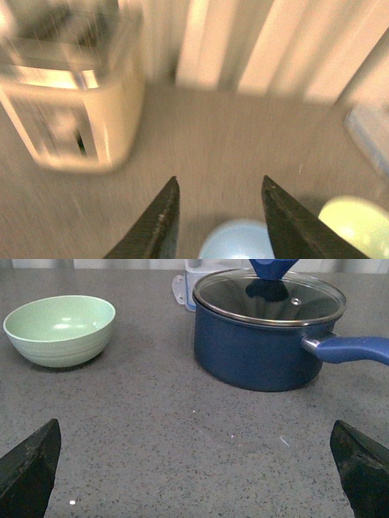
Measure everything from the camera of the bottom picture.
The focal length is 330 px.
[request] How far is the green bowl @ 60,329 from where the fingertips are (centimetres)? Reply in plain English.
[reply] About 40.2 cm from the green bowl @ 60,329.
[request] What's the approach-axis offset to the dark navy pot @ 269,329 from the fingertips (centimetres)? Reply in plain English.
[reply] The dark navy pot @ 269,329 is 21.1 cm ahead.
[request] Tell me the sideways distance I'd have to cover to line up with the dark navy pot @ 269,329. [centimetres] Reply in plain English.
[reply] 9.5 cm right, approximately.
